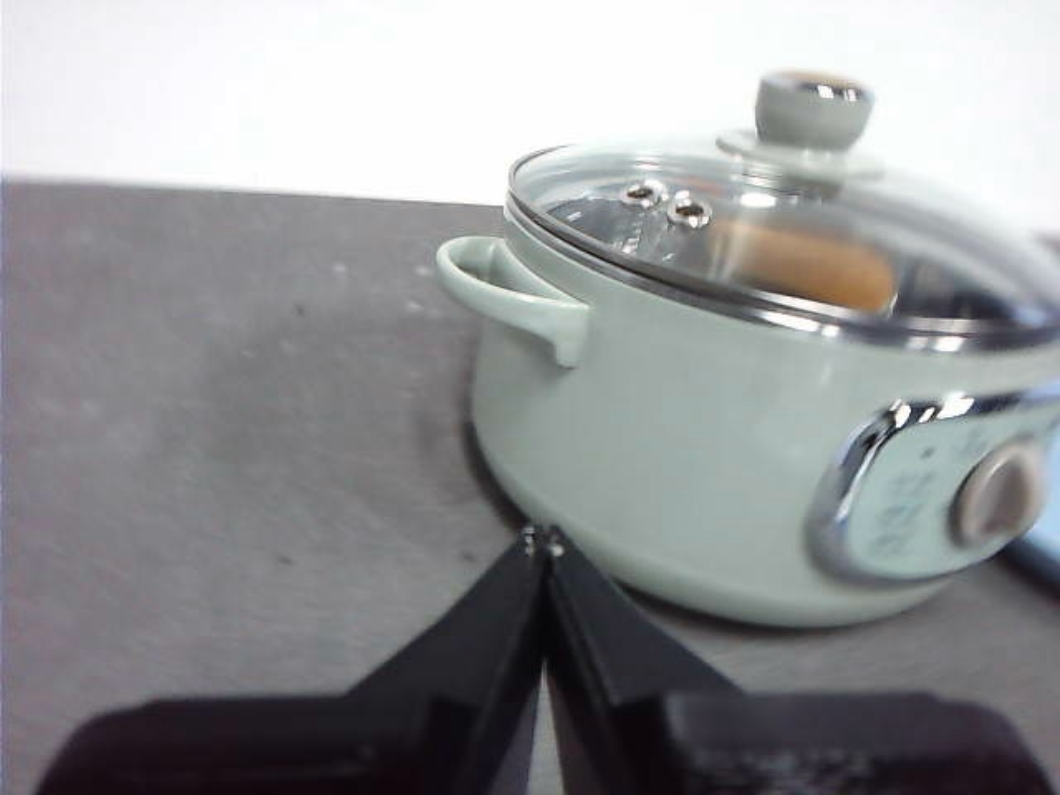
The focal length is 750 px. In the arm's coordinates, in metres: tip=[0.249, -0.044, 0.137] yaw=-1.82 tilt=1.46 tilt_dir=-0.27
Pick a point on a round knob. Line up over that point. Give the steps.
Round knob: pixel (999, 501)
Where the gripper would land: below the picture
Offset right in the picture ~ 0.159 m
Offset up in the picture ~ 0.100 m
Picture right, in the arm's axes = (cos(yaw), sin(yaw)) = (cos(-1.82), sin(-1.82)) = (-0.247, -0.969)
Picture up, in the arm's axes = (-sin(yaw), cos(yaw)) = (0.969, -0.247)
Move = offset right * picture right + offset up * picture up = 0.159 * (-0.247, -0.969) + 0.100 * (0.969, -0.247) = (0.058, -0.179) m
Target = tip + move = (0.249, -0.044) + (0.058, -0.179) = (0.307, -0.223) m
Length of the move = sqrt(0.058**2 + (-0.179)**2) = 0.188 m
Already lined up (within 0.02 m)? 0.188 >= 0.02, so no
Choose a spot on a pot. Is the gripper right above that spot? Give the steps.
Pot: pixel (767, 368)
Where the gripper would land: below the picture
Offset right in the picture ~ 0.071 m
Offset up in the picture ~ 0.106 m
Picture right, in the arm's axes = (cos(yaw), sin(yaw)) = (cos(-1.82), sin(-1.82)) = (-0.247, -0.969)
Picture up, in the arm's axes = (-sin(yaw), cos(yaw)) = (0.969, -0.247)
Move = offset right * picture right + offset up * picture up = 0.071 * (-0.247, -0.969) + 0.106 * (0.969, -0.247) = (0.085, -0.095) m
Target = tip + move = (0.249, -0.044) + (0.085, -0.095) = (0.334, -0.139) m
Length of the move = sqrt(0.085**2 + (-0.095)**2) = 0.127 m
Lined up (within 0.02 m)? 0.127 >= 0.02, so no
